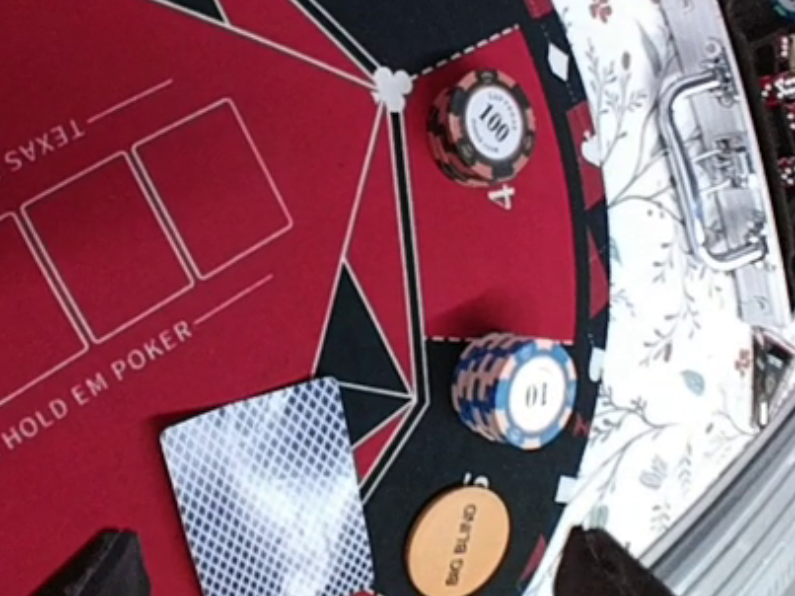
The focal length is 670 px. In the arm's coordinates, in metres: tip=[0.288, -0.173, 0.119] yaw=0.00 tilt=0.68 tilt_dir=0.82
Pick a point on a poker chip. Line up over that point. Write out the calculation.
Poker chip: pixel (480, 125)
Where the gripper would land: (170, 409)
Gap right in the picture ≈ 0.103 m
Gap up in the picture ≈ 0.091 m
Picture right, in the arm's axes = (cos(yaw), sin(yaw)) = (cos(0.00), sin(0.00)) = (1.000, 0.000)
Picture up, in the arm's axes = (-sin(yaw), cos(yaw)) = (0.000, 1.000)
Move = gap right × picture right + gap up × picture up = 0.103 × (1.000, 0.000) + 0.091 × (0.000, 1.000) = (0.103, 0.091) m
Target = tip + move = (0.288, -0.173) + (0.103, 0.091) = (0.391, -0.082) m
Length of the move = √(0.103² + 0.091²) = 0.137 m
Already lined up (within 0.02 m)? 0.137 ≥ 0.02, so no
